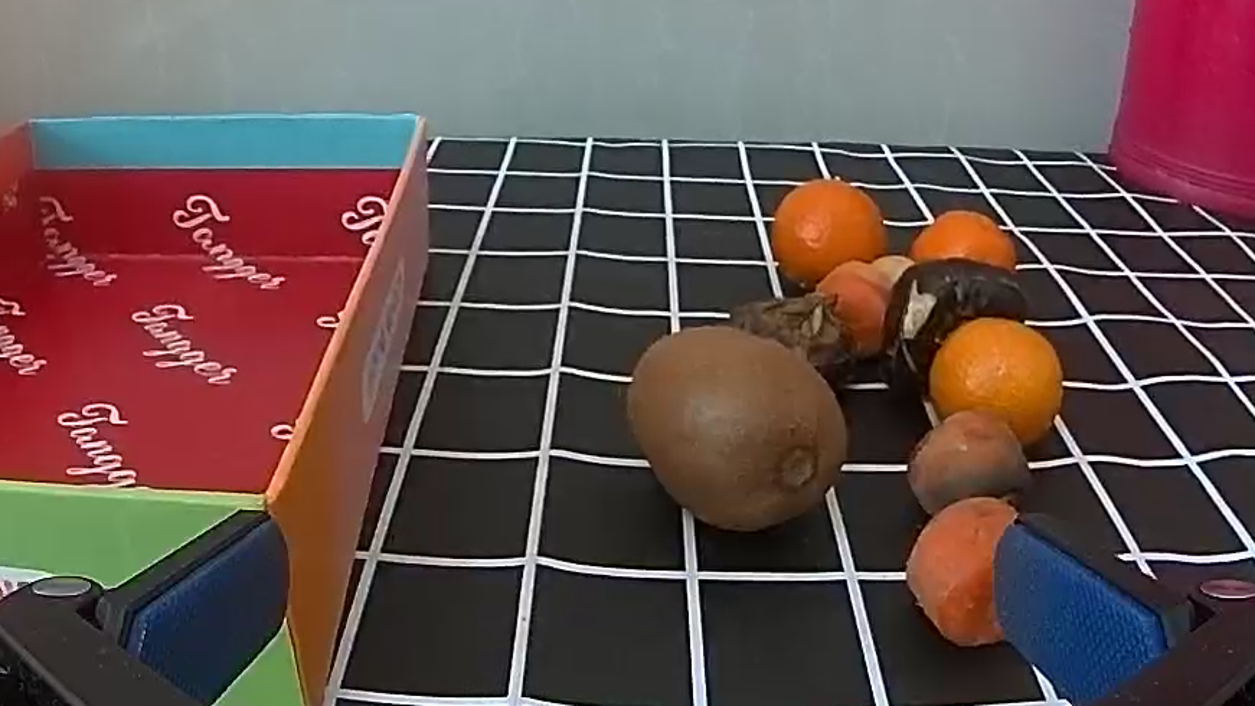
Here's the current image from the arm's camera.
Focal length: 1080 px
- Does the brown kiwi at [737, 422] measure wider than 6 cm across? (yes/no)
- no
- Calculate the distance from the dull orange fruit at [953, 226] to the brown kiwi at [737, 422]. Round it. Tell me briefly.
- About 17 cm, straight-line.
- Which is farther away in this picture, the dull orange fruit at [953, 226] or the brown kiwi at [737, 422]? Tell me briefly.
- My answer is the dull orange fruit.
